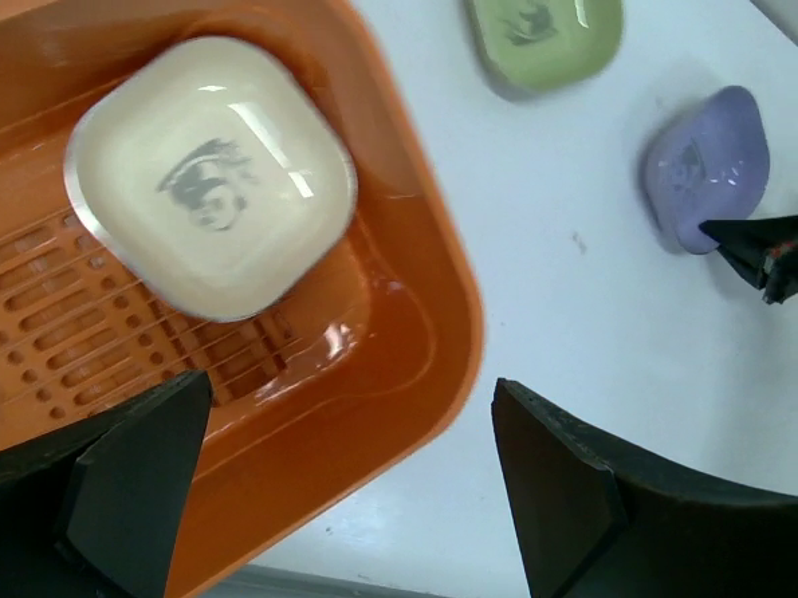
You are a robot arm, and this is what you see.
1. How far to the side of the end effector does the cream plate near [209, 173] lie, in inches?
3.7 inches left
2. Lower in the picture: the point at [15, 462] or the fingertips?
the point at [15, 462]
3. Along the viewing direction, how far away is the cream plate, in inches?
12.8 inches
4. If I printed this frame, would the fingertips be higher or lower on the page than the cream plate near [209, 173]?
lower
